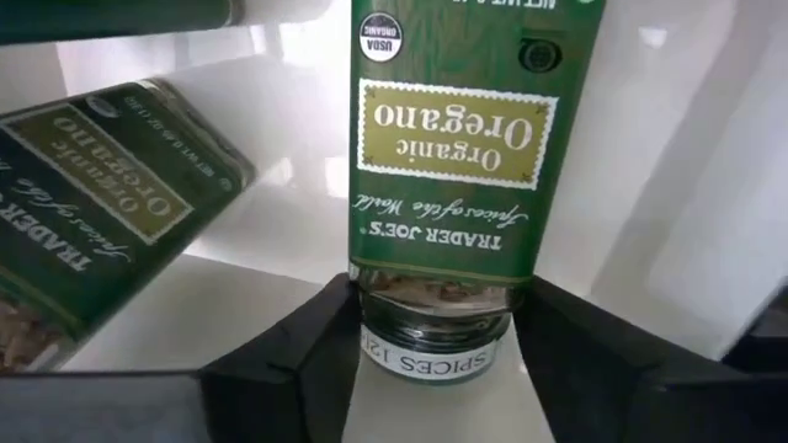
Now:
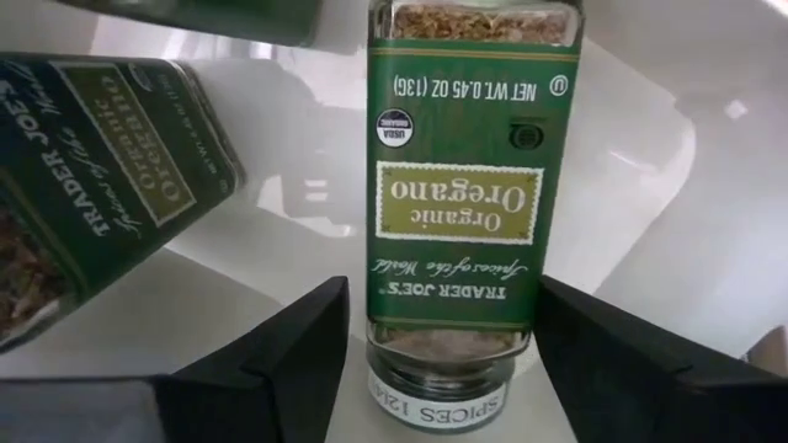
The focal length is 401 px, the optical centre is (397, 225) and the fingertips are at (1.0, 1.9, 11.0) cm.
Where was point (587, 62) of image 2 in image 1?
out of view
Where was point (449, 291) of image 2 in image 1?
[437, 236]
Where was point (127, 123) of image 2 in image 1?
[93, 155]
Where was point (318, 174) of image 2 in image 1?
[327, 148]
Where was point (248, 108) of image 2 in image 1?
[239, 103]
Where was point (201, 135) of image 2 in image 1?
[188, 143]
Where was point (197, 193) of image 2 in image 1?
[193, 200]
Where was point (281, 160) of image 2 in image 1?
[284, 142]
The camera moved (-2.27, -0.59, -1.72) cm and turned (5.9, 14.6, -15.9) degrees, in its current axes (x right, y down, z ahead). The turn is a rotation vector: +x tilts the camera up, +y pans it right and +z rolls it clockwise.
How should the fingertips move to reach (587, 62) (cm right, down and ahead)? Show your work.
In image 1: out of view, so can't triangulate
Estimated depth ≈ 11.8 cm
Right of the camera ≈ 5.7 cm
Down from the camera ≈ -4.9 cm
Offset = (right, down, depth) − fingertips = (5.7, -4.9, 11.8) − (1.0, 1.9, 11.0) = (4.7, -6.8, 0.8) cm
Would closing now pinch that exact spot? no
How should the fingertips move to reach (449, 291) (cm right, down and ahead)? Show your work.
In image 1: (437, 236)
Lens distortion: small
With the camera's turn undone = (437, 236) rotated by (-5.9, -14.6, 15.9) degrees = (325, 274)
Shift in x = 325 − 449 = -124 px
Pixels from centre = 325 − 397 = -72 px
Depth = (focal length × move right − pixels from centre × move ahead) / shift = (401 × (-2.27) − (-72) × (-1.72)) / (-124) = (-910.27 − 123.84) / (-124) = -1034.11 / (-124) = 8.3 cm
Right of the camera = (x − centre x) × depth / focal length = (449 − 397) × 8.3 / 401 = 1.1 cm
Down from the camera = (y − centre y) × depth / focal length = (291 − 225) × 8.3 / 401 = 1.4 cm
Offset = (right, down, depth) − fingertips = (1.1, 1.4, 8.3) − (1.0, 1.9, 11.0) = (0.1, -0.5, -2.7) cm
Would closing now pinch that exact spot? maybe
